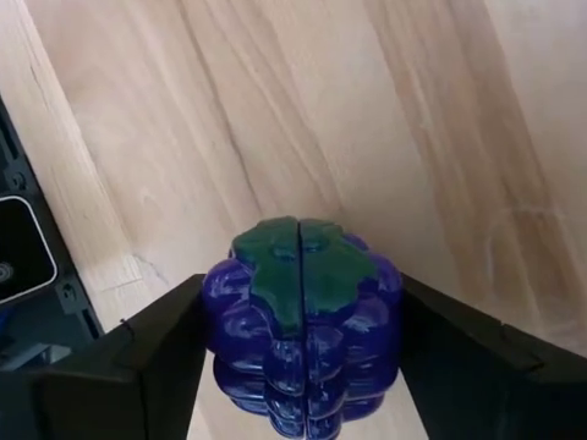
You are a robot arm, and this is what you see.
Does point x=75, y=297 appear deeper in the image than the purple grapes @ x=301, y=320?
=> yes
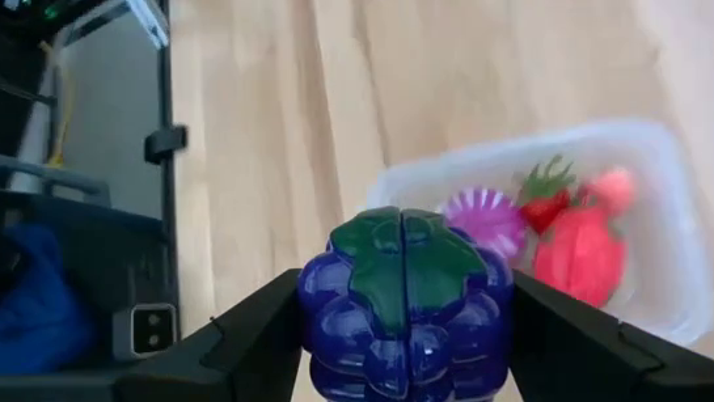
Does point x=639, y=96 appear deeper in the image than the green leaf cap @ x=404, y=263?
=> yes
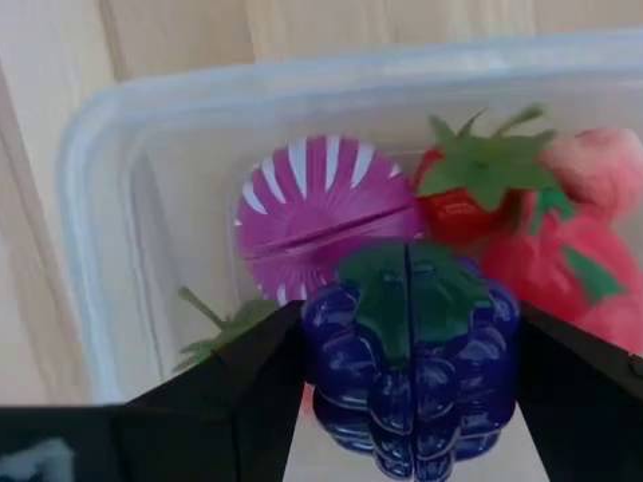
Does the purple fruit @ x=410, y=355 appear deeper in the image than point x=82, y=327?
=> no
